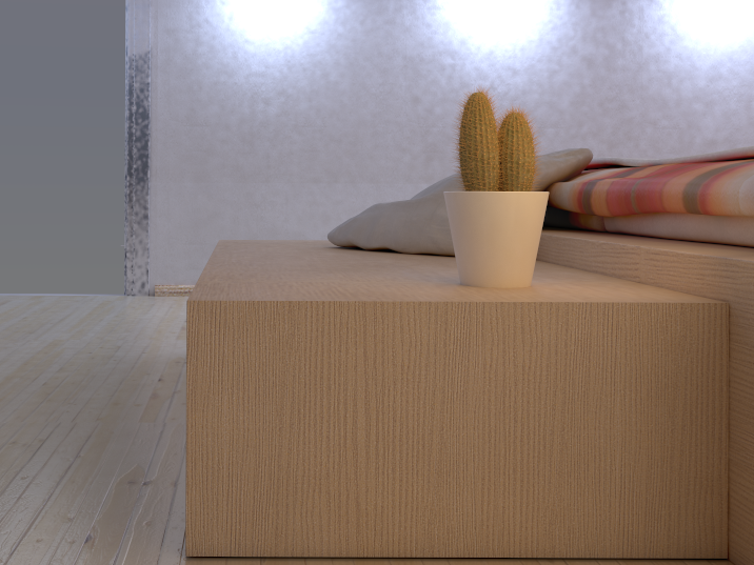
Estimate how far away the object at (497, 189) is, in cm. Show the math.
Edge pixels: (513, 109), (479, 286)
Physical span: about 25.6 cm
Span in pixels = sqrt((513 - 479)^2 + (286 - 109)^2) = 180 px
Focal length: about 930 px
Distance = focal length * physical span / span in pixels = 930 * 25.6 / 180 = 132.3 cm
